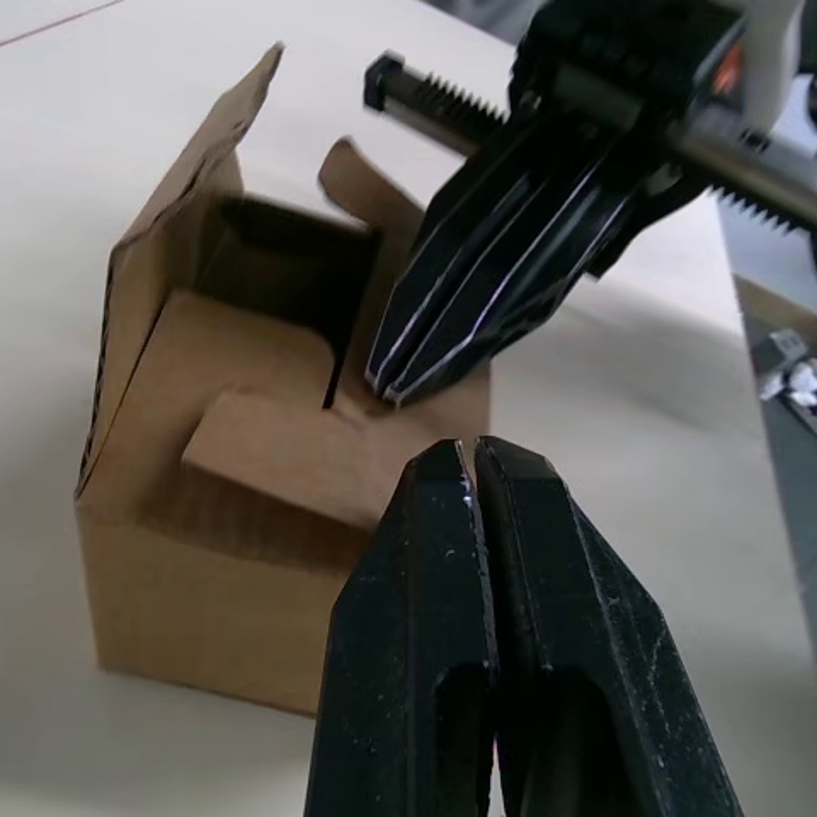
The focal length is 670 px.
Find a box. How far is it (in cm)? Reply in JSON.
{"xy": [244, 458], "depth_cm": 9.9}
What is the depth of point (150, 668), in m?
0.129
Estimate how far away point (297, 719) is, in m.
0.138
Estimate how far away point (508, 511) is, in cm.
7.2
